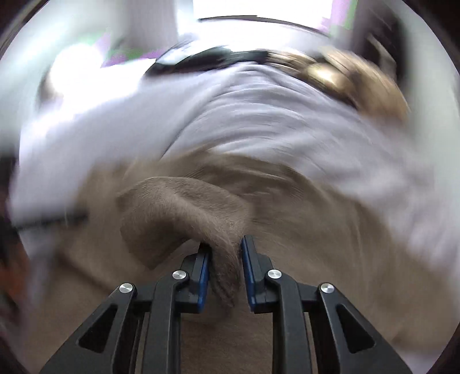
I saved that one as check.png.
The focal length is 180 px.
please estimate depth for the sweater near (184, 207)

Approx. 12.0 centimetres.

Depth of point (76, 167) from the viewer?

Approx. 23.9 centimetres.

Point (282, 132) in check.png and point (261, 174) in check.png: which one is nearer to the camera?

Point (261, 174) in check.png.

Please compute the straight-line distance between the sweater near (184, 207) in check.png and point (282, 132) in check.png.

Approx. 23.3 centimetres.

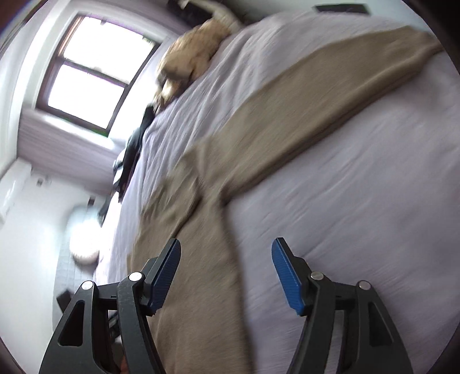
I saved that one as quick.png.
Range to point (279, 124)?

Approx. 17.6 centimetres.

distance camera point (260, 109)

Approx. 21.1 centimetres.

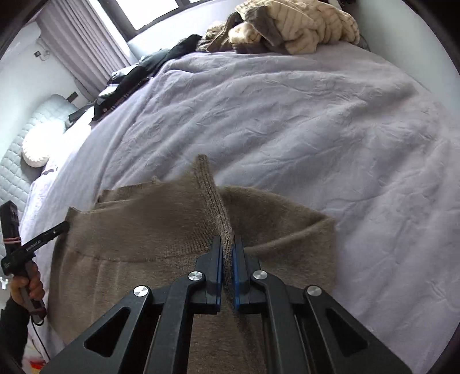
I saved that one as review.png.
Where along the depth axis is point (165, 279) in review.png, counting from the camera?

Approx. 13.8 centimetres.

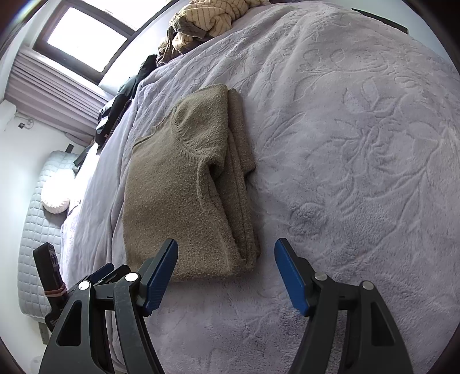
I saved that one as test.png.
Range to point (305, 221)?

Approx. 11.5 centimetres.

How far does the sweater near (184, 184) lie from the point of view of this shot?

Approx. 18.1 centimetres.

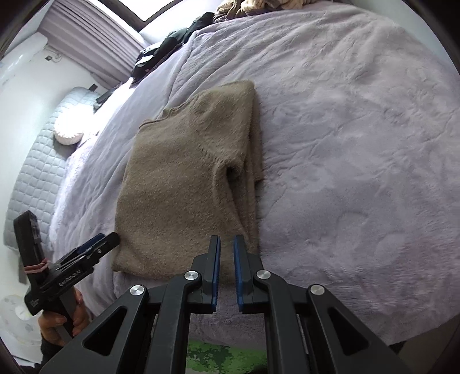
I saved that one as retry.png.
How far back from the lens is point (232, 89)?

Approx. 20.4 centimetres.

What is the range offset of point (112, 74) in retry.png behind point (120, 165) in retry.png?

Approx. 107.9 centimetres.

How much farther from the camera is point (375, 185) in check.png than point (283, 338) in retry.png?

17.1 centimetres.

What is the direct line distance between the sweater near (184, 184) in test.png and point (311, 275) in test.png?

Approx. 14.6 centimetres.

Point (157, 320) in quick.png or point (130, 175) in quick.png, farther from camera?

Point (130, 175) in quick.png.

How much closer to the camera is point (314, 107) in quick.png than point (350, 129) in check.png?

14.3 centimetres.

